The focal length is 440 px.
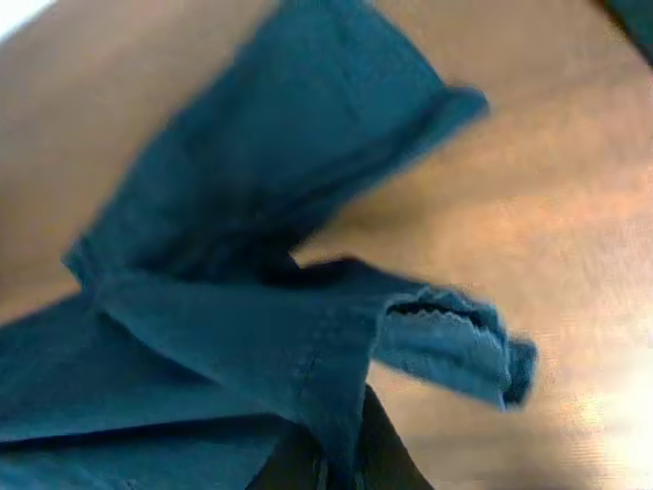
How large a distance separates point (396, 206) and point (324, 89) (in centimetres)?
13.5

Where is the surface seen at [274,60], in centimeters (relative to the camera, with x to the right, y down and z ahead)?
(-5.3, -18.8, 45.1)

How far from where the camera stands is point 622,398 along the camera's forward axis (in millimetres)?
313

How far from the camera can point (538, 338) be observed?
0.34 meters

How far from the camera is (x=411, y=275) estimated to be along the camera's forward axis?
387 mm

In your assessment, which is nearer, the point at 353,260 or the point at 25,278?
the point at 353,260

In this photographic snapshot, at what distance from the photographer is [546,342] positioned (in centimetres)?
33.8

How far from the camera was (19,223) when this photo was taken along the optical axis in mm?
656

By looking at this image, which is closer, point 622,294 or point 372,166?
point 622,294

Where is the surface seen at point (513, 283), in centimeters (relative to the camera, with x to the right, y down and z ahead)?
(15.0, 3.1, 35.0)

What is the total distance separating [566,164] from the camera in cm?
33.5

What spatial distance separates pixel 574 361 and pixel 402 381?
14.0cm

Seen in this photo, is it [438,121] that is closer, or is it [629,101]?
[629,101]

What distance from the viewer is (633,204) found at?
31.5 centimetres

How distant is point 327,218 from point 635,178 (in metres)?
0.25

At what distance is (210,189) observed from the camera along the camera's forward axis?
48.3 centimetres

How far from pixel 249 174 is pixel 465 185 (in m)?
0.22

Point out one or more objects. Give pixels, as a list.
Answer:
- folded hem [441,308]
